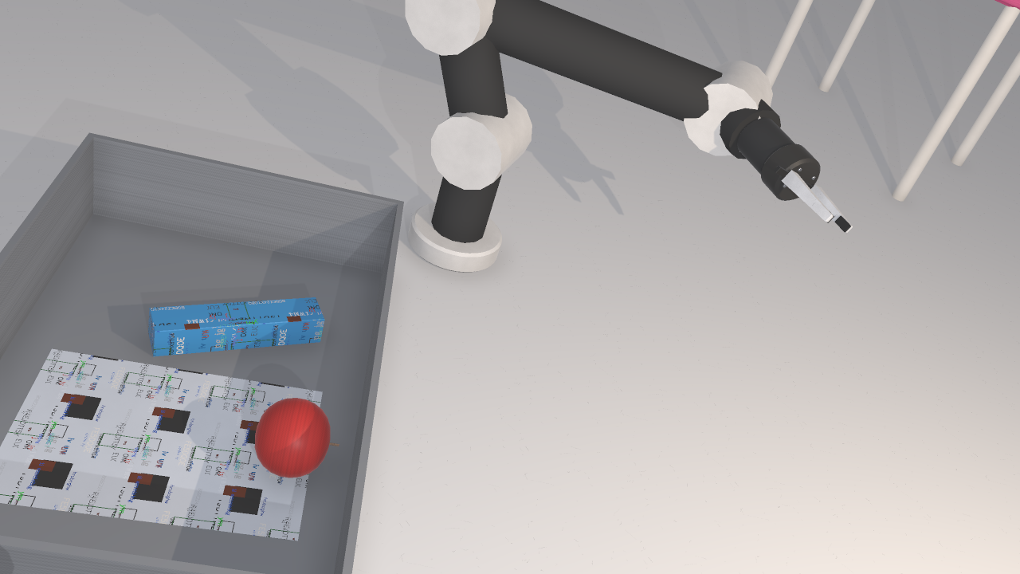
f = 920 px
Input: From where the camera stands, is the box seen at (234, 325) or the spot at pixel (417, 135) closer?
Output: The box seen at (234, 325) is nearer.
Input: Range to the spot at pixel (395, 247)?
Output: Somewhere near 1.13 meters.
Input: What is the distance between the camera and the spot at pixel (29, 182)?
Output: 1.24 meters from the camera.
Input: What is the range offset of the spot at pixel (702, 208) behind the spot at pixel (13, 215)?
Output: Close to 0.52 meters.
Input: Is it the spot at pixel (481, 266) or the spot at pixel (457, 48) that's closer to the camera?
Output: The spot at pixel (457, 48) is closest.
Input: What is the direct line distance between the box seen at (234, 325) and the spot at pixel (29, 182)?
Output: Roughly 0.41 meters in a straight line.
